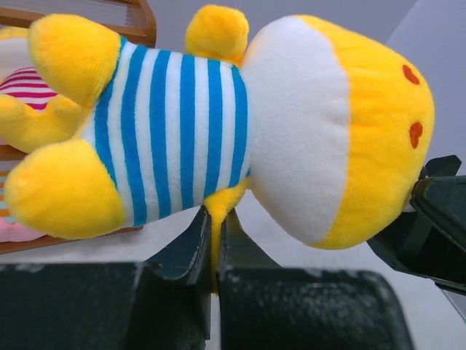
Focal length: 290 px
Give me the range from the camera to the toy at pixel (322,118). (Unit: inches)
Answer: Roughly 4.5 in.
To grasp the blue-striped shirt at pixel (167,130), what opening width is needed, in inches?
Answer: Roughly 2.6 in.
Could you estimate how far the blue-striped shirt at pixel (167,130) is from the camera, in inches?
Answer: Roughly 4.3 in.
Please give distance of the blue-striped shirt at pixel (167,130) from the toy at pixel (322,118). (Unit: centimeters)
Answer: Roughly 6.1 cm.
